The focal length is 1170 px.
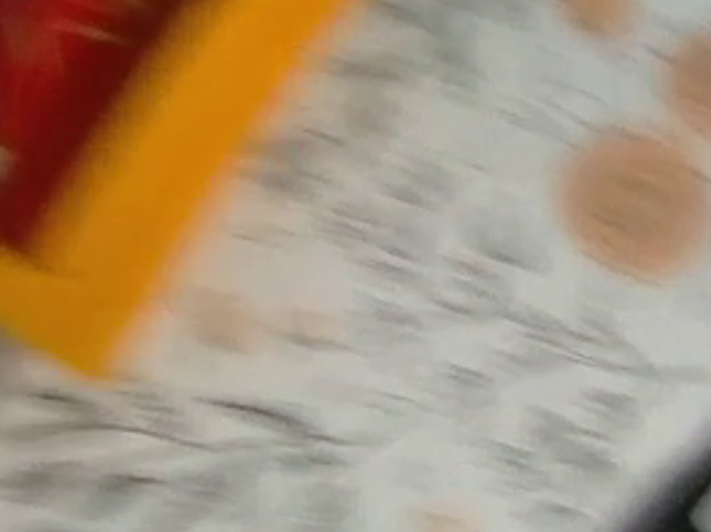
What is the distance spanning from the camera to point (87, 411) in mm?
257

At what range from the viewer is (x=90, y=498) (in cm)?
25.3

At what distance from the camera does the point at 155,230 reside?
0.767 feet

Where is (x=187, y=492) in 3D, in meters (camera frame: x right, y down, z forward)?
(-0.036, 0.050, 0.256)

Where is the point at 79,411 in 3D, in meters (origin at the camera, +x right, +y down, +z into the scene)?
(-0.060, 0.032, 0.257)

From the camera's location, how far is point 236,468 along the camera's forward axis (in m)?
0.259

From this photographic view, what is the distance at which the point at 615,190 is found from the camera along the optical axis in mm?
290

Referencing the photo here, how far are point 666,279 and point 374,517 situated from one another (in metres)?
0.093

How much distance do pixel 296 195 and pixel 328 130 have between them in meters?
0.018

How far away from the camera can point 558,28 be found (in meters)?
0.298

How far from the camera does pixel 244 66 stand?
0.798 ft

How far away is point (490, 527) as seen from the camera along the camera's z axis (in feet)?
0.869

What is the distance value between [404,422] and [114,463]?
6.5cm

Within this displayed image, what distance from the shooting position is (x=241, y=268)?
27.0 cm

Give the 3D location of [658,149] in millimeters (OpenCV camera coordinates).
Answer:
(77, -29, 295)

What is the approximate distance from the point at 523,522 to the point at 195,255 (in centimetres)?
9.7
